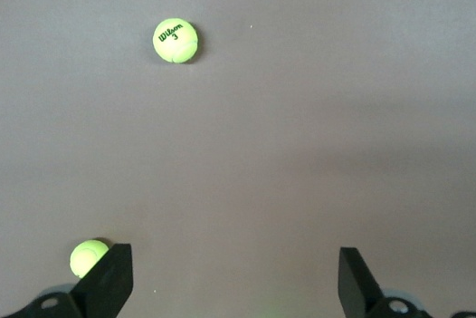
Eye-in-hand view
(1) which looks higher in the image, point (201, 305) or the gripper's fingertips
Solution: the gripper's fingertips
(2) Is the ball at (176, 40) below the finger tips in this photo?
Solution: no
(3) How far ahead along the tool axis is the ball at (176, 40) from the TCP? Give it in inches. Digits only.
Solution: 15.0
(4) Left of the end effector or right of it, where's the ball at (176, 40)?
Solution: left
